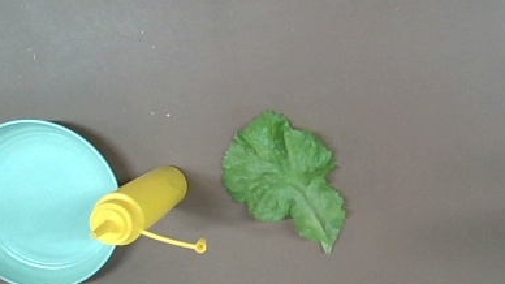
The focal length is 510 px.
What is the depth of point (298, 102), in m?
0.56
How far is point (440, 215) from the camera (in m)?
0.56
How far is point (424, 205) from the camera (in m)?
0.56
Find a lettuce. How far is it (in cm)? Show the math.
Pixel: (284, 179)
Edges: (228, 146), (344, 204)
Size in the image = √((344 − 228)² + (204 − 146)²) = 130 px
Physical size ≈ 14.5 cm
Distance = focal length × physical size / size in the image = 510 × 14.5 / 130 = 56.9 cm
